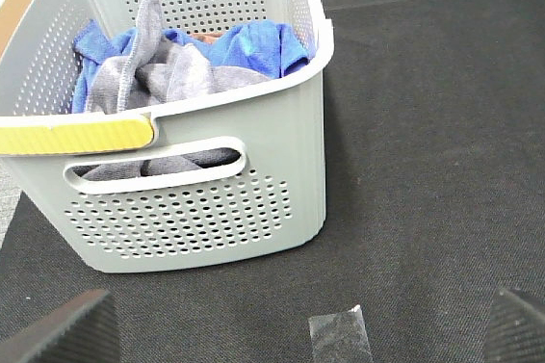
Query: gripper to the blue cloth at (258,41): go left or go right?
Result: left
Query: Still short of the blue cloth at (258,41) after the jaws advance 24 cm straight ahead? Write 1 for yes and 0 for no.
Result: 1
